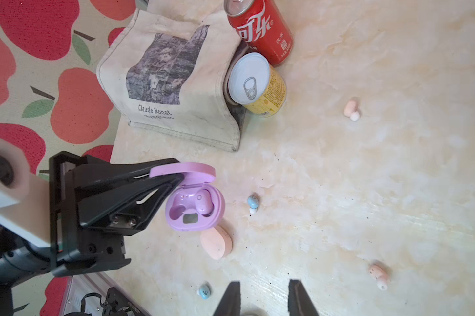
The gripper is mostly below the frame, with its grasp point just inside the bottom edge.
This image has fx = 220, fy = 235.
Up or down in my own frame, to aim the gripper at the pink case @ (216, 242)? down
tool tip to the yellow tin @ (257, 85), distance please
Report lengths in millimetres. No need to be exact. 286
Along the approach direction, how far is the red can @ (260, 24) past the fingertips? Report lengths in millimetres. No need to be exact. 288
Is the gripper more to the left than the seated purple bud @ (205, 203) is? no
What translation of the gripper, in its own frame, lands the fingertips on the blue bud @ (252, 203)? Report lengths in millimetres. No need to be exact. left: 17; down: 118; forward: 235
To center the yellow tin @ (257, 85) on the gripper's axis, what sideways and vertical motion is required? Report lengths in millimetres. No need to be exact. left: 9; up: 46
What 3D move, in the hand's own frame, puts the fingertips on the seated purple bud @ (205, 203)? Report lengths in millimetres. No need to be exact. left: 50; down: 21; forward: 95
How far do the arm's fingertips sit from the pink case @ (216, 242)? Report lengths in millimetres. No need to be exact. 290
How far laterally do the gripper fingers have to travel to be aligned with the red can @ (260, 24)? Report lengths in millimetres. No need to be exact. left: 4
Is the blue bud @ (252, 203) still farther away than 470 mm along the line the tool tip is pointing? no
